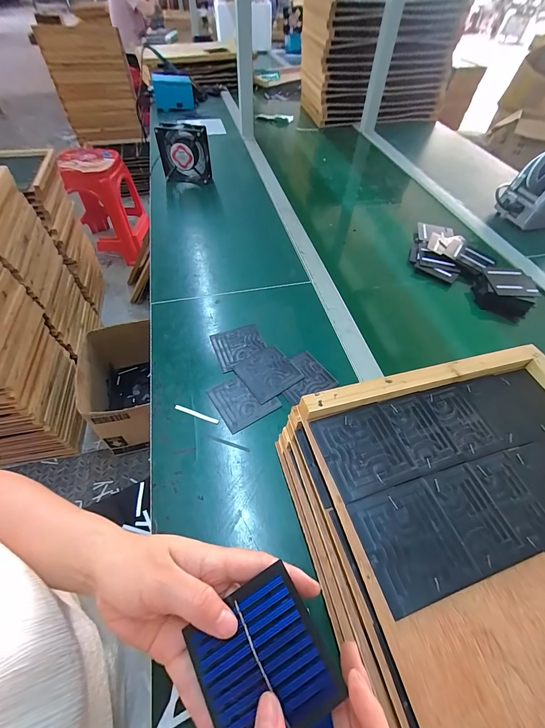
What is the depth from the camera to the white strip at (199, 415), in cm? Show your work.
Opposite edges: (174, 406), (218, 423)
True span parallel to the image plane ≈ 6.4 cm
Apparent span = sqrt((218 - 174)^2 + (423 - 406)^2) = 47 px
Focal length ≈ 310 px
Depth = focal length * true span / apparent span = 310 * 6.4 / 47 = 42.2 cm
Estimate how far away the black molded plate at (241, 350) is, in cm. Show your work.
Opposite edges: (215, 355), (261, 336)
True span parallel to the image plane ≈ 7.9 cm
Apparent span = sqrt((261 - 215)^2 + (355 - 336)^2) = 50 px
Depth = focal length * true span / apparent span = 310 * 7.9 / 50 = 49.0 cm
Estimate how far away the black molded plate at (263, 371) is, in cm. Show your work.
Opposite edges: (247, 388), (288, 359)
True span parallel to the image plane ≈ 7.7 cm
Apparent span = sqrt((288 - 247)^2 + (388 - 359)^2) = 50 px
Depth = focal length * true span / apparent span = 310 * 7.7 / 50 = 47.7 cm
